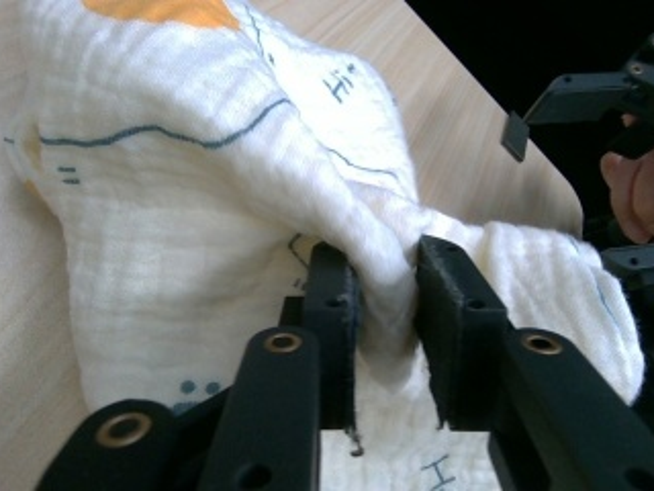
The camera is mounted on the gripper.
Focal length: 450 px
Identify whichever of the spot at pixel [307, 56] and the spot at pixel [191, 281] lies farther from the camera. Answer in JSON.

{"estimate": "spot at pixel [307, 56]"}

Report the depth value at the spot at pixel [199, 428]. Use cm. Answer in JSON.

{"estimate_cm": 6.3}

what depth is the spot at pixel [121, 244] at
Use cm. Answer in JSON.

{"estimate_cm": 9.8}

